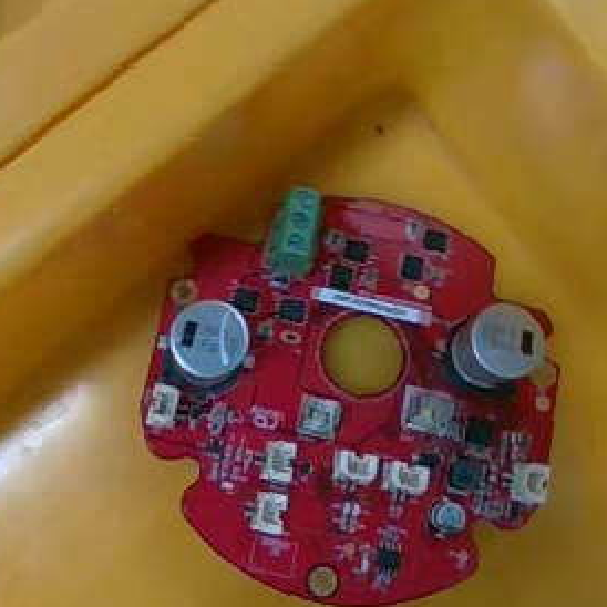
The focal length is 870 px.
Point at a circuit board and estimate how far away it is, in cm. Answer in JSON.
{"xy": [235, 366], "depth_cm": 17.8}
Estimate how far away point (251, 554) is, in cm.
18.4
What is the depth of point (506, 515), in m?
0.19
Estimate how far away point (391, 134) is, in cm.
20.9
